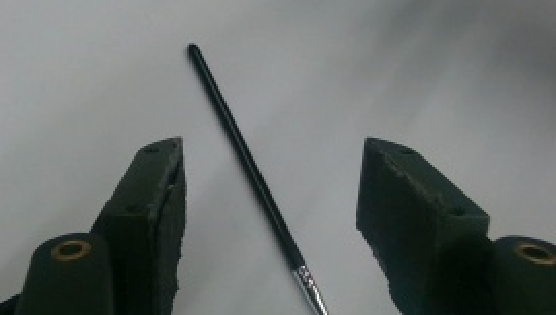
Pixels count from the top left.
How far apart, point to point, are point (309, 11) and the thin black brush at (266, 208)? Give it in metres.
Approx. 0.119 m.

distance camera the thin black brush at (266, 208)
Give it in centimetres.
Approx. 18.7 cm.

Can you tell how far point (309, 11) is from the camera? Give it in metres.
Approx. 0.245 m.

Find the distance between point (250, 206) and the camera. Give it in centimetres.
Approx. 18.8 cm.

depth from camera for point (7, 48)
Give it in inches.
Approx. 7.5 in.

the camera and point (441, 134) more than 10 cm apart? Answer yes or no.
Yes.

